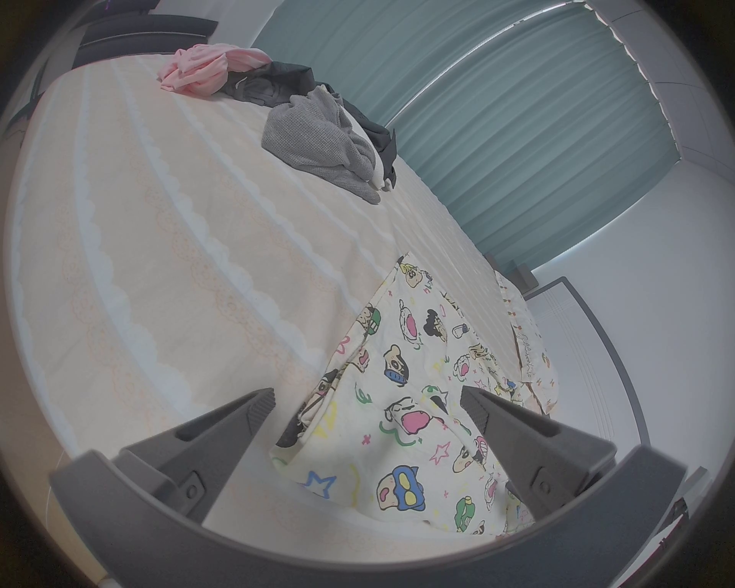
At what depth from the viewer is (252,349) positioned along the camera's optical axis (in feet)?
0.370

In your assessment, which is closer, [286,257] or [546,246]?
[286,257]

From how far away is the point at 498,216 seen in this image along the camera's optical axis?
1290mm

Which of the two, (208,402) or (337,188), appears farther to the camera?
(337,188)

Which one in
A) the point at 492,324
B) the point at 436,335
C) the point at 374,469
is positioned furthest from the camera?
the point at 492,324

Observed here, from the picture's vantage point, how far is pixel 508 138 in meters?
0.939

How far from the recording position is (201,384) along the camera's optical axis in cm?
8.2

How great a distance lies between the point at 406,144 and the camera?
47.28 inches

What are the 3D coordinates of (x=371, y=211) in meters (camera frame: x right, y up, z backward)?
(0.010, 0.146, -0.336)

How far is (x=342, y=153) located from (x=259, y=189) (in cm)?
15.6

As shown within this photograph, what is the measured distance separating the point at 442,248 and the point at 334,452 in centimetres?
54.6

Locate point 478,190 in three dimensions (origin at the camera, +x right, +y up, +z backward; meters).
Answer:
(0.825, 0.764, -1.234)

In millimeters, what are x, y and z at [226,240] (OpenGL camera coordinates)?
(-110, 42, -134)

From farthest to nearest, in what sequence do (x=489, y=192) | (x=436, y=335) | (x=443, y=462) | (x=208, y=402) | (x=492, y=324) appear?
(x=489, y=192) > (x=492, y=324) > (x=436, y=335) > (x=443, y=462) > (x=208, y=402)

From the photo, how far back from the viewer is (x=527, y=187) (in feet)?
3.555

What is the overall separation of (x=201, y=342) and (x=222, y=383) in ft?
0.089

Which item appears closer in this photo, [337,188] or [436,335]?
[436,335]

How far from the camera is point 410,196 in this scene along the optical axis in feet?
2.006

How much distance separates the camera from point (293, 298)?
0.154 metres

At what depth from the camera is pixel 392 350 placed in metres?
0.204

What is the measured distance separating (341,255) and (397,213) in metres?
0.265

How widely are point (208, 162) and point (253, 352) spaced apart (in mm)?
203

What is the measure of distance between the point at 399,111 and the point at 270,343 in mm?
1633
